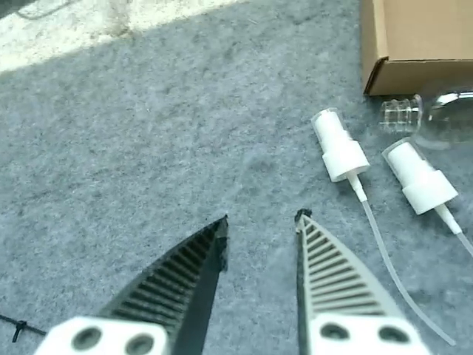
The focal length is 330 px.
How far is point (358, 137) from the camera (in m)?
0.207
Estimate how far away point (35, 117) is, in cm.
25.8
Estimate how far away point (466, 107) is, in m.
0.171
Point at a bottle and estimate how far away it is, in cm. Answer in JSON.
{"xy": [439, 118], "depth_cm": 17.4}
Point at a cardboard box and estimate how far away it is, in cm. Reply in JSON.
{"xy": [416, 41], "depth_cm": 21.1}
